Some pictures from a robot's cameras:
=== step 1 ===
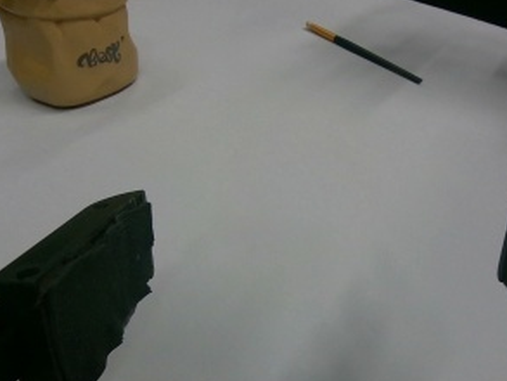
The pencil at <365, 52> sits 38 cm from the camera.
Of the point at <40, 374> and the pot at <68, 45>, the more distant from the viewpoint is the pot at <68, 45>.
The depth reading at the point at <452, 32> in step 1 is 46 cm.
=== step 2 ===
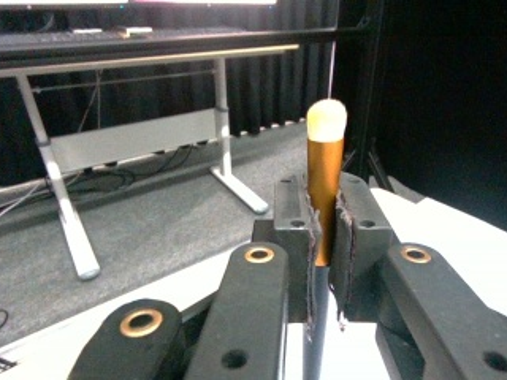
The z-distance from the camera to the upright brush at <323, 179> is 9 cm.
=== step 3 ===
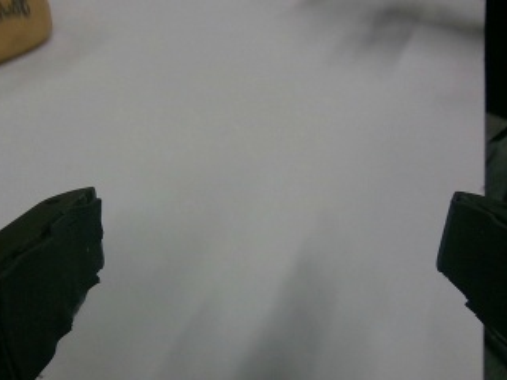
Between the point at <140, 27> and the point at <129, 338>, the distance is 25 cm.
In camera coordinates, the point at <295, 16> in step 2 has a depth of 215 cm.
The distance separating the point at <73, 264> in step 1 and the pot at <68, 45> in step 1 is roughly 22 cm.
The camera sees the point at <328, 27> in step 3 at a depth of 34 cm.
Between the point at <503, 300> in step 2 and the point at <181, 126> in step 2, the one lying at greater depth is the point at <181, 126> in step 2.
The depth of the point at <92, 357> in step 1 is 7 cm.
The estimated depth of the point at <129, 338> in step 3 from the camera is 13 cm.
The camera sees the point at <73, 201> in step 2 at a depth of 176 cm.
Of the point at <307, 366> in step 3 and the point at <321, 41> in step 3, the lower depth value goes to the point at <307, 366> in step 3.
